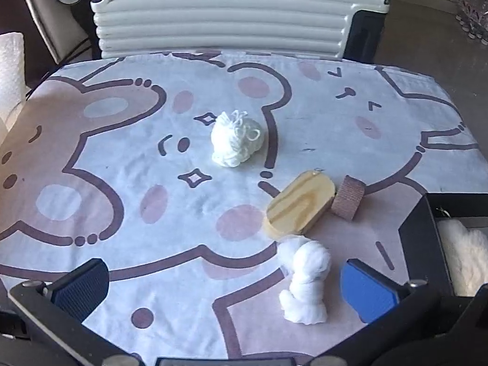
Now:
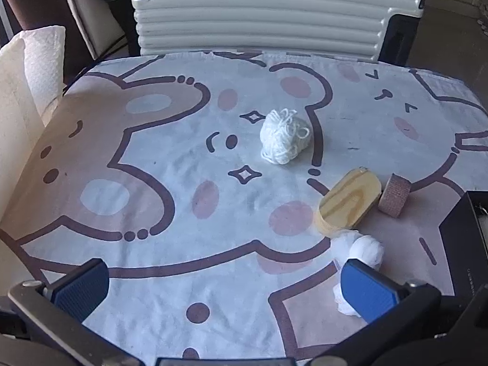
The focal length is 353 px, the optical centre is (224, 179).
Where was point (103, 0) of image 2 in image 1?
[63, 5]
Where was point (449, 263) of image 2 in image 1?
[408, 268]
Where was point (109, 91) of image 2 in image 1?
[68, 95]
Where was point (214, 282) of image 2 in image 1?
[159, 287]
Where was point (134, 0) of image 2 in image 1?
[93, 3]
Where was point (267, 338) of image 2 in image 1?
[211, 345]
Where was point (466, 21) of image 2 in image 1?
[444, 17]
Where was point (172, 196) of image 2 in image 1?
[122, 201]
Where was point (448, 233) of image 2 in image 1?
[407, 237]
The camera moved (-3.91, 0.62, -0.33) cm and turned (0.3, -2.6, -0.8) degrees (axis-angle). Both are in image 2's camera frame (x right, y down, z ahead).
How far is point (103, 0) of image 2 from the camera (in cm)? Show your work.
Match in image 1: (63, 5)
Lens distortion: too large to triangulate
Estimated depth ≈ 50.6 cm
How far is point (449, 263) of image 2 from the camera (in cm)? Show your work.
Match in image 1: (408, 268)
Lens distortion: too large to triangulate
Estimated depth ≈ 31.9 cm
